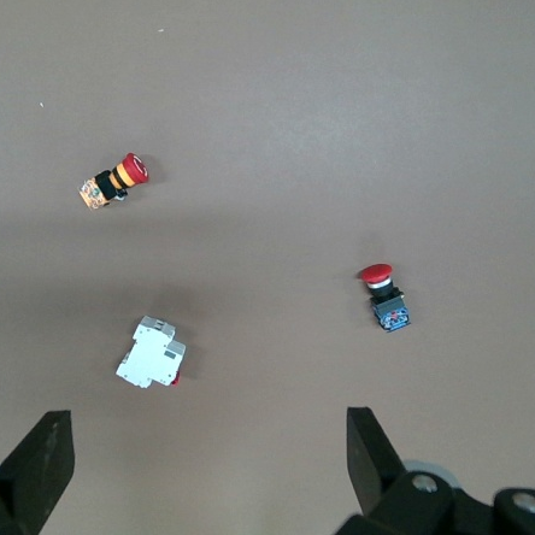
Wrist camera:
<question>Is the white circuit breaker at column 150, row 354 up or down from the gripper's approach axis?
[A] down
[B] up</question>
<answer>[A] down</answer>
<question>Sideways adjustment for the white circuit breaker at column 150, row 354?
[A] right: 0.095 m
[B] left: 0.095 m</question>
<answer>[B] left: 0.095 m</answer>
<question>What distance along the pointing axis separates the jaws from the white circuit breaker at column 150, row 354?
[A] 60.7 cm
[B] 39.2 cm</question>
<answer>[B] 39.2 cm</answer>
